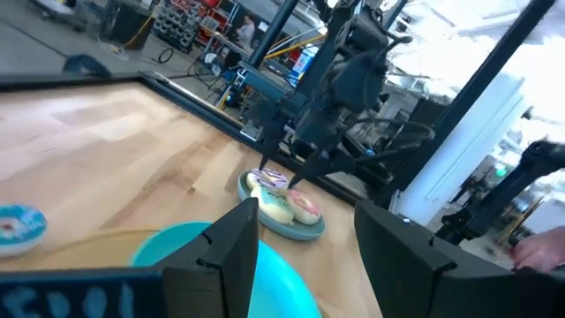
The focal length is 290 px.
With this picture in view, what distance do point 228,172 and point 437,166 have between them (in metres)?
3.387

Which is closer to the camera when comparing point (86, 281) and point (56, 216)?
point (86, 281)

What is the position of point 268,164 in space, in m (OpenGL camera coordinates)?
(-0.041, -0.005, -0.718)

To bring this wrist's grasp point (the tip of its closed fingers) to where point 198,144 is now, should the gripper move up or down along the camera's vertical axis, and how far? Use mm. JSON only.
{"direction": "up", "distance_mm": 56}

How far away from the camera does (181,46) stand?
419.8cm

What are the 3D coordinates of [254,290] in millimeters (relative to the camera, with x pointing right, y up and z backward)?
(-33, -140, -314)

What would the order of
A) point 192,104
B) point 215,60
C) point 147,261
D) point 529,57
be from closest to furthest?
1. point 147,261
2. point 192,104
3. point 529,57
4. point 215,60

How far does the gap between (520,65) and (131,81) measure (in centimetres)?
392.4

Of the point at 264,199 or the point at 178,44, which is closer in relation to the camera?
the point at 264,199

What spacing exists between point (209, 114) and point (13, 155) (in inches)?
18.78

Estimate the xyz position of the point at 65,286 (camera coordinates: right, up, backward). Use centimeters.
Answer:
(-2.7, -1.5, -3.5)

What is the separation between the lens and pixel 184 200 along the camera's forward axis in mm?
395

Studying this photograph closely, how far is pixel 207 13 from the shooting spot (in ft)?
13.212

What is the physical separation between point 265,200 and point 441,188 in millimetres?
3485

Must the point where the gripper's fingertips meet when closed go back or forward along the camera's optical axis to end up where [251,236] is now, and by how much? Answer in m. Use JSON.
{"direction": "back", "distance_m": 0.023}

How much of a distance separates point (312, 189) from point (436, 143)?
36.3 cm

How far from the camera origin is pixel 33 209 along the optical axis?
247 millimetres

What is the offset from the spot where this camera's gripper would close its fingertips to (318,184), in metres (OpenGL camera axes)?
(0.080, -0.039, -0.672)

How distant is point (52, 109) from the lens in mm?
409

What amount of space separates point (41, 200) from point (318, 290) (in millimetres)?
328

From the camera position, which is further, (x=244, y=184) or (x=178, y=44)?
(x=178, y=44)

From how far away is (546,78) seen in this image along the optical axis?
3048 millimetres

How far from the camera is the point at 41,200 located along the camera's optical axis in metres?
0.269

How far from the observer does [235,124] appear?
782mm

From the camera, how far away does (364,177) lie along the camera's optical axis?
39.36 inches

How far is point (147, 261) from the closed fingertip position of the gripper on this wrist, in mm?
196

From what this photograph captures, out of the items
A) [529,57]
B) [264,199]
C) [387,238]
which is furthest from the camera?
[529,57]
